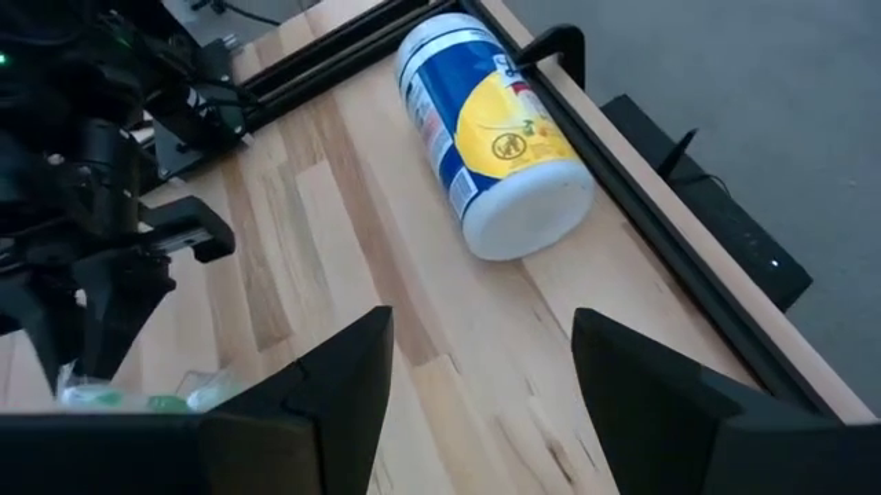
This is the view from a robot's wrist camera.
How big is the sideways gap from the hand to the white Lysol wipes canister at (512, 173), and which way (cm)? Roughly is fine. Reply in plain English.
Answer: Taken left-right from the claw, the white Lysol wipes canister at (512, 173) is located 4 cm to the right.
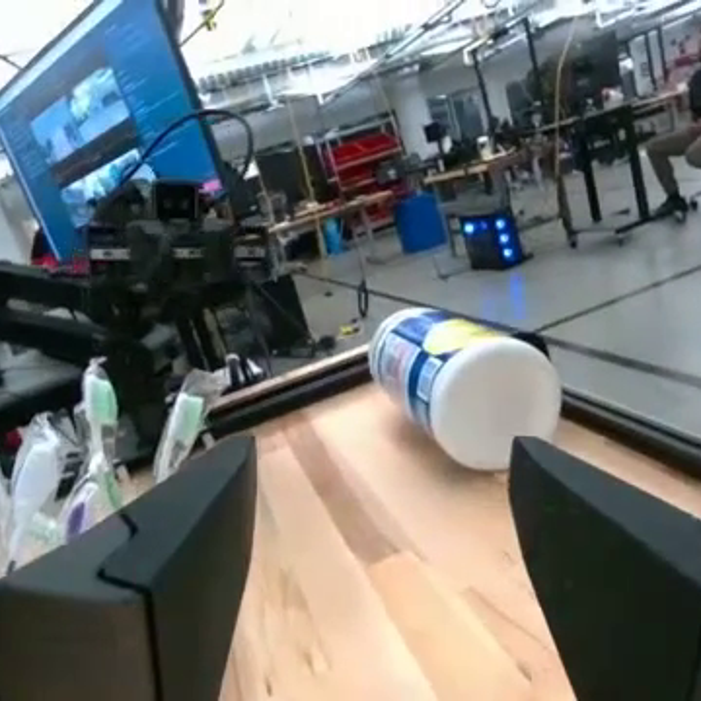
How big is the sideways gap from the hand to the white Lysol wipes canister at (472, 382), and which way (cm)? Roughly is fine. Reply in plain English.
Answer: Taken left-right from the claw, the white Lysol wipes canister at (472, 382) is located 10 cm to the right.
